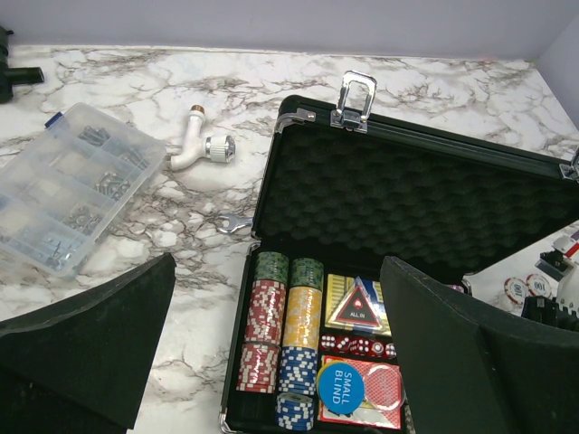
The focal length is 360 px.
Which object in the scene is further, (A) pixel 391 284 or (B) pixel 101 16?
(B) pixel 101 16

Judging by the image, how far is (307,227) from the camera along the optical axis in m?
0.415

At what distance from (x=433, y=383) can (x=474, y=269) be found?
0.408 metres

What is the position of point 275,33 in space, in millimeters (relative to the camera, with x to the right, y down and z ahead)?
(-29, -331, 618)

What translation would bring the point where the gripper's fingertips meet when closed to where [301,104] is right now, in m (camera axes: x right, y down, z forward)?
(0.014, -0.106, 0.114)

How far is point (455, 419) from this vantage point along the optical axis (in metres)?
0.084

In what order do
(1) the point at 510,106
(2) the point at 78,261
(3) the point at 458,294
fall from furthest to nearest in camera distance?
(1) the point at 510,106
(2) the point at 78,261
(3) the point at 458,294

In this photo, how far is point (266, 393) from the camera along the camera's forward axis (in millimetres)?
368

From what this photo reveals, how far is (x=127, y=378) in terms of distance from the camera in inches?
4.26

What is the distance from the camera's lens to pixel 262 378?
35.5 centimetres

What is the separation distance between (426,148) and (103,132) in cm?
40.5

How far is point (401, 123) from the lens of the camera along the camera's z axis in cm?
27.6

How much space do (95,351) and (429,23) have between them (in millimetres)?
767

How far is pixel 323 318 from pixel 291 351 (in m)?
0.059

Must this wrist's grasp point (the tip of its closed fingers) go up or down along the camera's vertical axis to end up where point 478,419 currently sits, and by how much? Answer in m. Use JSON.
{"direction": "down", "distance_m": 0.024}

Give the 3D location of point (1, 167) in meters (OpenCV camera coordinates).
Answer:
(-0.369, -0.068, 0.445)

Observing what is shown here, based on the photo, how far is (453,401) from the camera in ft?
0.278

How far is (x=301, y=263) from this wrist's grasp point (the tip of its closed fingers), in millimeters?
275

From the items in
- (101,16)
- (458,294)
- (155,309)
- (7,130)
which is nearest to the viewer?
(458,294)

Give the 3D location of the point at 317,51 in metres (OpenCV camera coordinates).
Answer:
(0.048, -0.322, 0.667)

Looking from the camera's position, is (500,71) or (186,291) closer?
(186,291)

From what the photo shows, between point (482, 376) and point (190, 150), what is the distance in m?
0.473

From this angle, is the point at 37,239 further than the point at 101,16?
No

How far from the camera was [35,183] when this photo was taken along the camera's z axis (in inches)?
16.53

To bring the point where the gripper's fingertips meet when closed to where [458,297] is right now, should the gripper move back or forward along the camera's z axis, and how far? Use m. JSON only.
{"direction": "back", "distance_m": 0.052}

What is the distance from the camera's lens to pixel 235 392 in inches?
14.22
